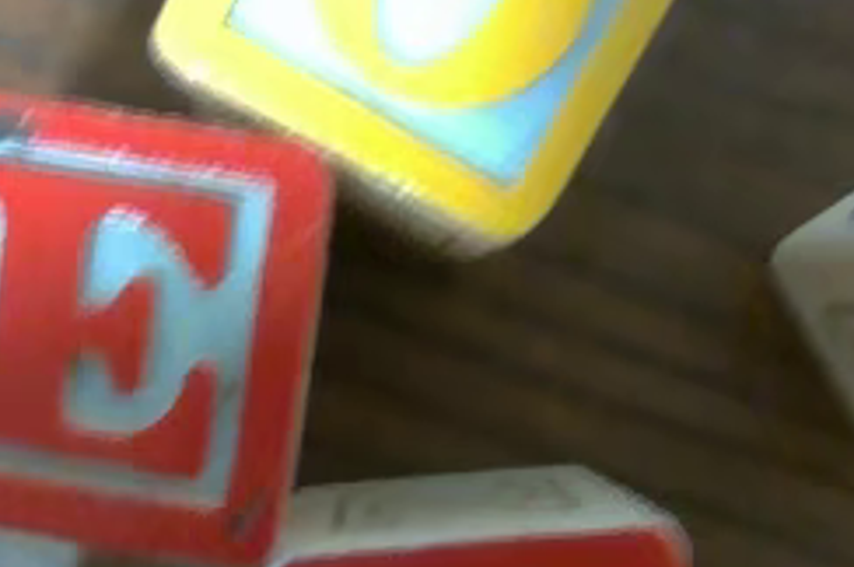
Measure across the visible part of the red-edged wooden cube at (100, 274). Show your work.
Real span ≈ 3.0 cm
Edges: (60, 538), (125, 112)
Span in the image = √((125 - 60)² + (538 - 112)²) = 431 px
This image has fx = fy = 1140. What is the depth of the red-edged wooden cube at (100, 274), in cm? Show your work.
Distance = focal length · real span / span in the image = 1140 · 3.0 / 431 = 7.9 cm
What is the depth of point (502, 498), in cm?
9.4
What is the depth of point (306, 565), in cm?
8.1
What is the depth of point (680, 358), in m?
0.108
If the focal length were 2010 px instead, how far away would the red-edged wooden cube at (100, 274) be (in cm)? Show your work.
Distance = focal length · real span / span in the image = 2010 · 3.0 / 431 = 14.0 cm
